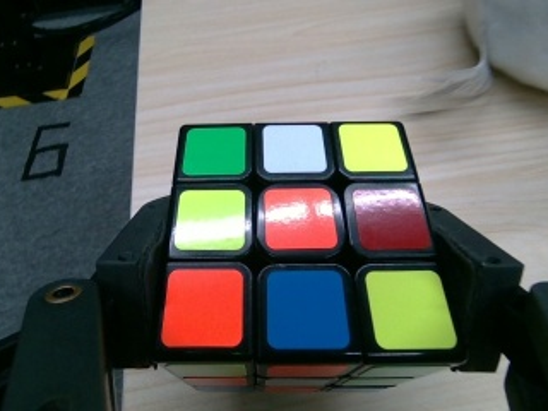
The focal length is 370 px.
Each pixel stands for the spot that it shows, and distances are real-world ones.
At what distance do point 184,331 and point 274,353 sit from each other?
17 mm

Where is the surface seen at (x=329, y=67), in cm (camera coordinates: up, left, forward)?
(8.4, -3.4, 22.7)

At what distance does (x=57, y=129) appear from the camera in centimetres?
110.6

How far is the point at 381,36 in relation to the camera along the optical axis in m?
0.243

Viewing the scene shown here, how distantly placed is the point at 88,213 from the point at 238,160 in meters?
0.968

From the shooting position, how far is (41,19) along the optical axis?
53.45 inches

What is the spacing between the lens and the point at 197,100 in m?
0.215

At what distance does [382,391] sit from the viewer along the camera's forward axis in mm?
130

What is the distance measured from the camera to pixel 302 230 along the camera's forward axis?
0.252 ft

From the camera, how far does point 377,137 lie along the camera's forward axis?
91 mm

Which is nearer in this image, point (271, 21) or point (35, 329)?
point (35, 329)

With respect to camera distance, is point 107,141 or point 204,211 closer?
point 204,211

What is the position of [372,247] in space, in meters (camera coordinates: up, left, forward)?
(-0.008, -0.020, 0.075)

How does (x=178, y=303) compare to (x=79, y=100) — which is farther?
(x=79, y=100)

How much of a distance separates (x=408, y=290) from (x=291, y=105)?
15.9cm

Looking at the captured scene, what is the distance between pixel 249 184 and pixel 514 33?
0.176 meters

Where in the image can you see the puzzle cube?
(298,238)

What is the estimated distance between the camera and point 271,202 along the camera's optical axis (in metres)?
0.081
